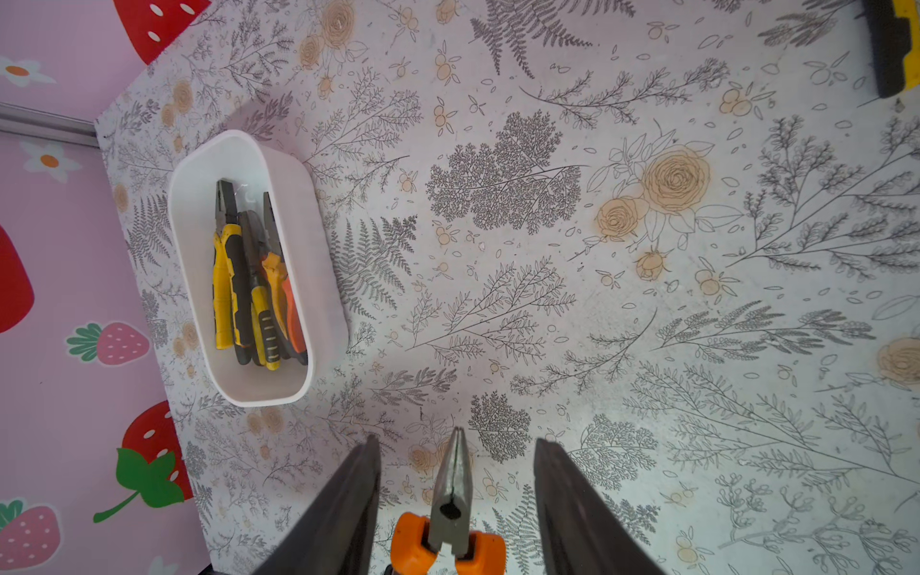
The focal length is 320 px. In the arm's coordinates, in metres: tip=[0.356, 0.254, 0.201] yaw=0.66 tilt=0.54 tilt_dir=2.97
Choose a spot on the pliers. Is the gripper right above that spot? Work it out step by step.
Pliers: pixel (465, 542)
Spot straight below the gripper: (540, 330)
Error right in the image ≈ -0.014 m
Error up in the image ≈ -0.064 m
Image right, in the arm's axes = (cos(yaw), sin(yaw)) = (cos(0.66), sin(0.66)) = (0.790, 0.613)
Image up, in the arm's axes = (-sin(yaw), cos(yaw)) = (-0.613, 0.790)
Move = error right × image right + error up × image up = -0.014 × (0.790, 0.613) + (-0.064) × (-0.613, 0.790) = (0.028, -0.059) m
New position = tip + move = (0.356, 0.254) + (0.028, -0.059) = (0.384, 0.195) m
Length of the move = √(0.028² + (-0.059)²) = 0.065 m
Lined up (within 0.02 m)? 0.065 ≥ 0.02, so no
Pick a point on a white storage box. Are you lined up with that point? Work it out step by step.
White storage box: pixel (231, 156)
Spot straight below the gripper: (540, 330)
Error right in the image ≈ -0.312 m
Error up in the image ≈ 0.154 m
Image right, in the arm's axes = (cos(yaw), sin(yaw)) = (cos(0.66), sin(0.66)) = (0.790, 0.613)
Image up, in the arm's axes = (-sin(yaw), cos(yaw)) = (-0.613, 0.790)
Move = error right × image right + error up × image up = -0.312 × (0.790, 0.613) + 0.154 × (-0.613, 0.790) = (-0.341, -0.070) m
New position = tip + move = (0.356, 0.254) + (-0.341, -0.070) = (0.015, 0.184) m
Length of the move = √((-0.341)² + (-0.070)²) = 0.348 m
Lined up (within 0.02 m)? 0.348 ≥ 0.02, so no
